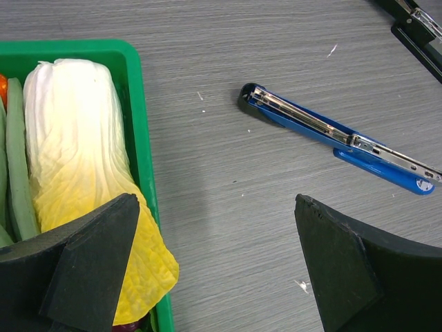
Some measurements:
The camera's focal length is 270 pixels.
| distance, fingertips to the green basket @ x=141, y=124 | 10.9 centimetres. |
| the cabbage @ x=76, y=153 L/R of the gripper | Left. |
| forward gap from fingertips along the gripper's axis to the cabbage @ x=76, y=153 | 5.0 centimetres. |
